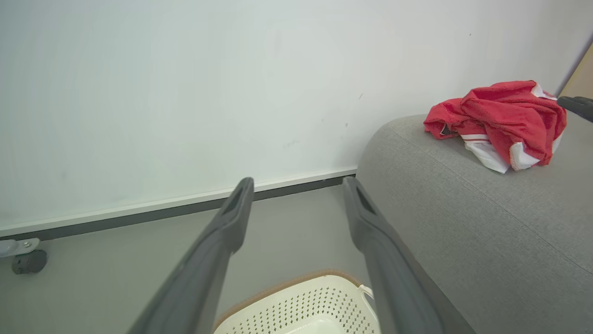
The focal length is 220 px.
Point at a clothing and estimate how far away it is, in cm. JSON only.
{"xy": [500, 121], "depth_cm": 37.7}
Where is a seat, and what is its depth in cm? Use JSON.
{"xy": [463, 222], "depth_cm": 39.9}
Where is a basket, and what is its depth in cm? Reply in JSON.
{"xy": [300, 305], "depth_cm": 43.3}
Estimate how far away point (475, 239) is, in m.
0.382
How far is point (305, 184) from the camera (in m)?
0.781
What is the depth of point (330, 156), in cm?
75.5
